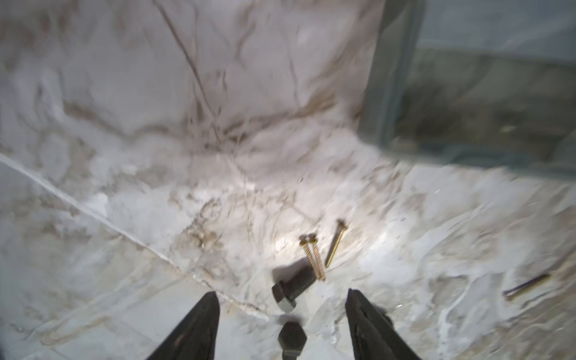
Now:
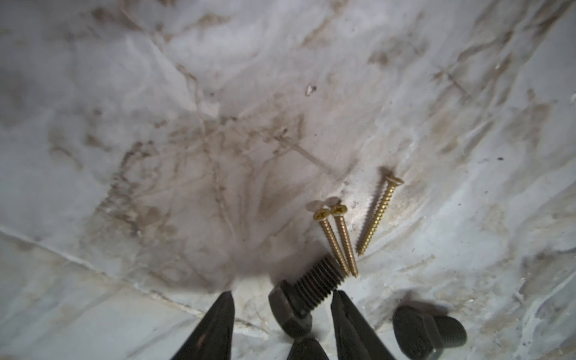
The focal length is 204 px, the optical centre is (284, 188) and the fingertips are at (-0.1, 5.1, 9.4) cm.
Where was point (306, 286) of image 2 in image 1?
[294, 285]
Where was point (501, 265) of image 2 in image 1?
[415, 282]
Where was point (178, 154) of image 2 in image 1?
[231, 205]
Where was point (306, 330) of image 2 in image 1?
[293, 316]
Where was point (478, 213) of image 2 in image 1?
[395, 249]
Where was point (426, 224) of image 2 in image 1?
[365, 253]
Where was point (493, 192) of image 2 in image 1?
[402, 237]
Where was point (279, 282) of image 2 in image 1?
[278, 281]
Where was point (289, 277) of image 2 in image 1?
[284, 278]
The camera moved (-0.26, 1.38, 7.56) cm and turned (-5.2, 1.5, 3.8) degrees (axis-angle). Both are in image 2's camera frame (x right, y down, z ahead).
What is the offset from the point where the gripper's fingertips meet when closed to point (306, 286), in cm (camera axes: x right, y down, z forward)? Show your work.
Same point in image 1: (294, 285)
Lens distortion: small, but non-square pixels can throw off triangulation
Estimated depth ≈ 9.1 cm
Right of the camera ≈ 1.0 cm
Down from the camera ≈ 4.1 cm
Offset = (right, down, depth) - fingertips = (1.0, 4.1, 9.1) - (-0.1, 5.1, 9.4) = (1.1, -1.0, -0.3) cm
Between the fingers? yes
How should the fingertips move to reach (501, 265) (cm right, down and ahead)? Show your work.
Same point in image 1: (415, 282)
Lens distortion: small
Without the rotation = (415, 282) rotated by (5.2, -1.5, -3.8) degrees = (408, 251)
Parallax in x = 408 - 501 = -93 px
Pixels from centre = 408 - 284 = 124 px
Depth = (focal length * move right - pixels from centre * move ahead) / parallax = (204 * (-0.26) - 124 * 7.56) / (-93) = (-53.04 - 937.44) / (-93) = -990.48 / (-93) = 10.7 cm
Right of the camera ≈ 11.5 cm
Down from the camera ≈ 3.7 cm
Offset = (right, down, depth) - fingertips = (11.5, 3.7, 10.7) - (-0.1, 5.1, 9.4) = (11.6, -1.4, 1.3) cm
Between the fingers? no
